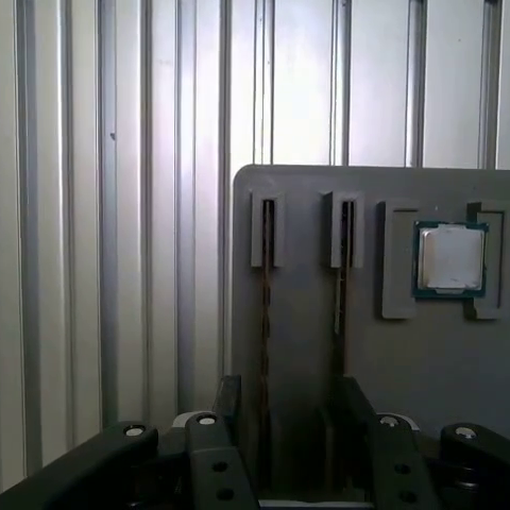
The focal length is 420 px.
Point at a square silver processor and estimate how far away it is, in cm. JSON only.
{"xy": [451, 249], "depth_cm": 20.1}
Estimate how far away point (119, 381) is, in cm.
21.8
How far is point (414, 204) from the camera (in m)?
0.20
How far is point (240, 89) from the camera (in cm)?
21.2
